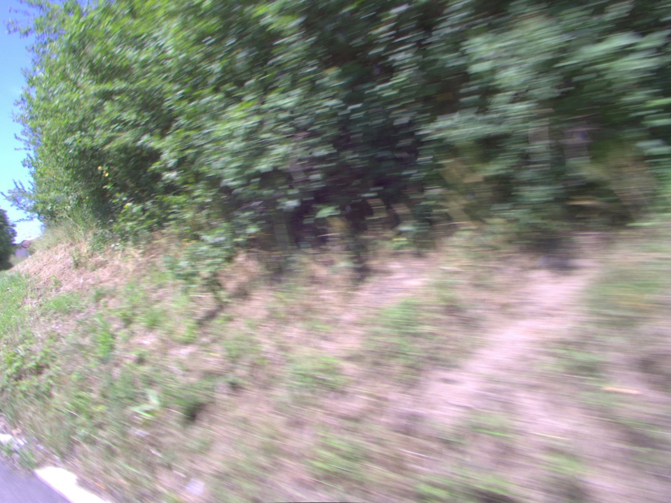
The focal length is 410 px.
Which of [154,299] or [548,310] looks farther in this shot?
[154,299]

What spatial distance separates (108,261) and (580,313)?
22.2ft

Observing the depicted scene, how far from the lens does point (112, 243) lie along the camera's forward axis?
282 inches

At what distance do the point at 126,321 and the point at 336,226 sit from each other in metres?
2.50

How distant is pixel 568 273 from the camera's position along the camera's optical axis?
259 centimetres

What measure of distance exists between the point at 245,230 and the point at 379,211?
48.9 inches

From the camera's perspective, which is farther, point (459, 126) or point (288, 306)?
point (288, 306)

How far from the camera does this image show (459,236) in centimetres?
322

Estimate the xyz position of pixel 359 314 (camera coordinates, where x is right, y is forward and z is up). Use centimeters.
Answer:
(17, 298, -44)

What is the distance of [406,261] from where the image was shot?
3.38 m

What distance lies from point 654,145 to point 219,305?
3.58m

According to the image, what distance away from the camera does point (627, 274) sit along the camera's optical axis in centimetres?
216

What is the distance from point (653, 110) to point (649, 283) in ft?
3.41

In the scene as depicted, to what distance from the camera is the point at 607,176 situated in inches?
106

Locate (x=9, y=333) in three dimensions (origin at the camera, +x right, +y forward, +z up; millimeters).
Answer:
(-4622, 5602, -1110)

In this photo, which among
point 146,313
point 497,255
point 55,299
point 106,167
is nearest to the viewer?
point 497,255

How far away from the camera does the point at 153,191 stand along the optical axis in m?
6.58

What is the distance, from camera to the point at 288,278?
3701 millimetres

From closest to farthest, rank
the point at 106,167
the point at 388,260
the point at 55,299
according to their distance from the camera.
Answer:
the point at 388,260 → the point at 55,299 → the point at 106,167

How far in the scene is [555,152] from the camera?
3163 mm

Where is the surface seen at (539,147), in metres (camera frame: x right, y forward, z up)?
(1.64, 3.41, 0.81)

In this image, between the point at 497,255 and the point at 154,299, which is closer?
the point at 497,255

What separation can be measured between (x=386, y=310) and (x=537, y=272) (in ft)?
3.21
